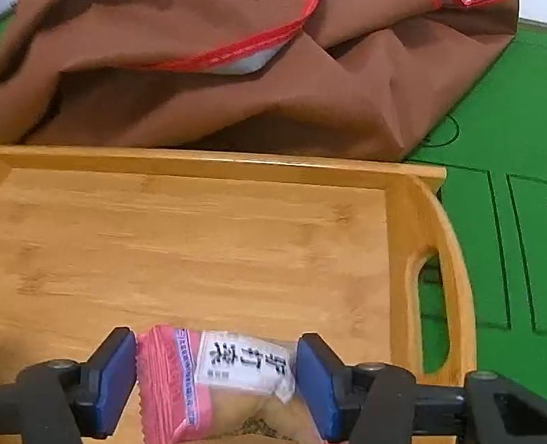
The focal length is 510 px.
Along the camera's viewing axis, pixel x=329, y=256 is 310 mm out.
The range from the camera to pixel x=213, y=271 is 302 mm.
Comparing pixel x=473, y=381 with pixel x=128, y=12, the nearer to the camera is pixel x=473, y=381.
